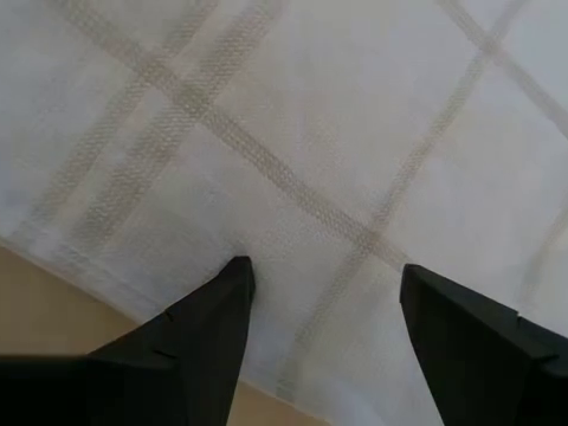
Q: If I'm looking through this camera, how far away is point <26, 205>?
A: Its depth is about 8.6cm.
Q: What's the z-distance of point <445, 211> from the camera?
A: Depth: 11.9cm.
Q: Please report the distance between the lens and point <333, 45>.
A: It's about 10.4cm away.
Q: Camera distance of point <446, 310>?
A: Estimated at 8.0cm.
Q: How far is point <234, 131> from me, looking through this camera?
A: Approximately 9.8cm.
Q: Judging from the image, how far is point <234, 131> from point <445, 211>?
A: About 6.9cm, straight-line.
